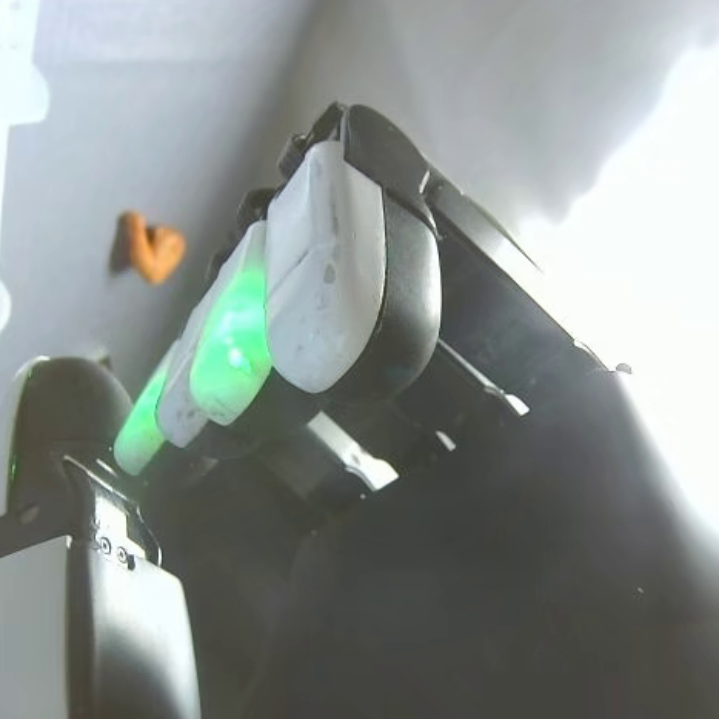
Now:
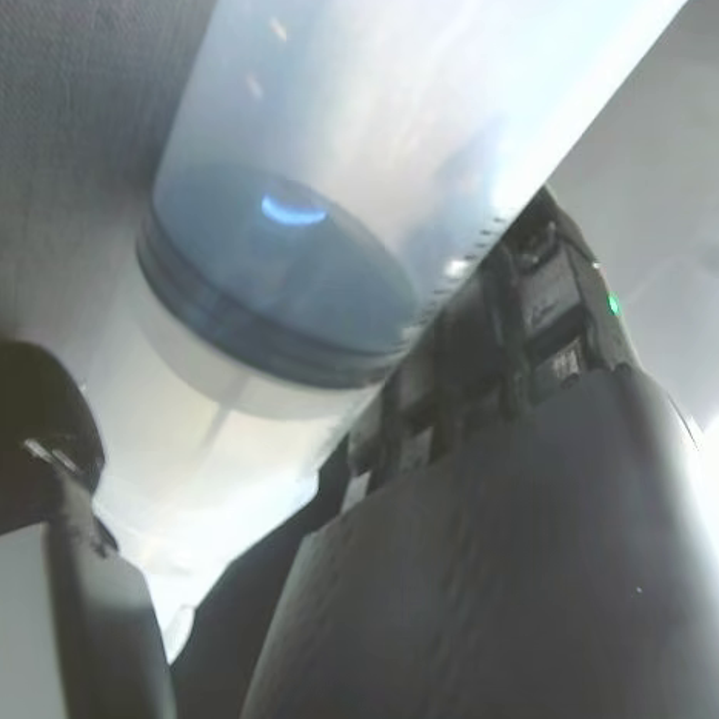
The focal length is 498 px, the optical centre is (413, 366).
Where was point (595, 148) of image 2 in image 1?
out of view
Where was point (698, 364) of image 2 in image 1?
[554, 135]
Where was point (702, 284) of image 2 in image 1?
[550, 42]
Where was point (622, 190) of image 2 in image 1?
out of view
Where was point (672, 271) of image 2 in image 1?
[520, 30]
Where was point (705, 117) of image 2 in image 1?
out of view
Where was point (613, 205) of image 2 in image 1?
out of view
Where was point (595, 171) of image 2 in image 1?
out of view
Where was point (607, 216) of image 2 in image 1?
out of view
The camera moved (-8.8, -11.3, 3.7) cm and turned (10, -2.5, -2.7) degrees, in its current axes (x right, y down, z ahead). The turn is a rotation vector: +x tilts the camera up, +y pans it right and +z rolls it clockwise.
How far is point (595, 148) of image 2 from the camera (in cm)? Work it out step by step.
Same point in image 1: out of view, so can't triangulate
Estimated depth ≈ 36.3 cm
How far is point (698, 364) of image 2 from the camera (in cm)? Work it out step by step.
Same point in image 1: (554, 135)
Lens distortion: small
Corrected for the turn = (554, 135) rotated by (-10, 2.5, 2.7) degrees = (577, 238)
Disparity in y = 238 − 364 = -126 px
Pixels from centre = 238 − 366 = -128 px
Depth = (focal length × move down − pixels from centre × move ahead) / disparity = (498 × (-11.3) − (-128) × 3.7) / (-126) = (-5627.4 − (-473.6)) / (-126) = -5153.8 / (-126) = 40.9 cm
